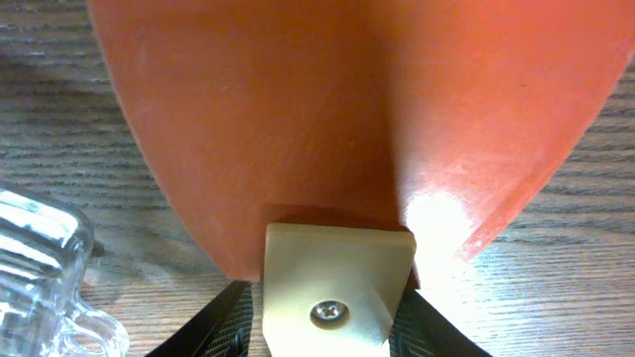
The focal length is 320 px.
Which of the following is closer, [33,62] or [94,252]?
[33,62]

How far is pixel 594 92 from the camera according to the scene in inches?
2.90

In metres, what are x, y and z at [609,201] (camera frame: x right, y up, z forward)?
(0.081, -0.007, 0.088)

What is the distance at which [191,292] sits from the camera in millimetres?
96

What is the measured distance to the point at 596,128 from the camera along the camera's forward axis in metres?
0.08

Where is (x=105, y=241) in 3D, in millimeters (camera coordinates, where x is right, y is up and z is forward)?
(-57, -18, 88)

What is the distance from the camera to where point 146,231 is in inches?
3.41

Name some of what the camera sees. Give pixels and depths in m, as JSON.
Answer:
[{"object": "orange-bladed scraper", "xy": [337, 109], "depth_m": 0.073}]

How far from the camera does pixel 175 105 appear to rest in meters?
0.07

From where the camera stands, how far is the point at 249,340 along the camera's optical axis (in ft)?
0.32

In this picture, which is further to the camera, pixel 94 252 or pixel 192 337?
pixel 94 252

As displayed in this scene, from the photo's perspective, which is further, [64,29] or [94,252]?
[94,252]

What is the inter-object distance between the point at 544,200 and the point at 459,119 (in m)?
0.04

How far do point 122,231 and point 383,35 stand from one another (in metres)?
0.08

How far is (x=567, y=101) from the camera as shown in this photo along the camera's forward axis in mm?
74

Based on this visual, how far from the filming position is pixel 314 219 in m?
0.08

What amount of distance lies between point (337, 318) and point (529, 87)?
71 mm

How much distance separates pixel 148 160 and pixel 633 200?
5.08 inches
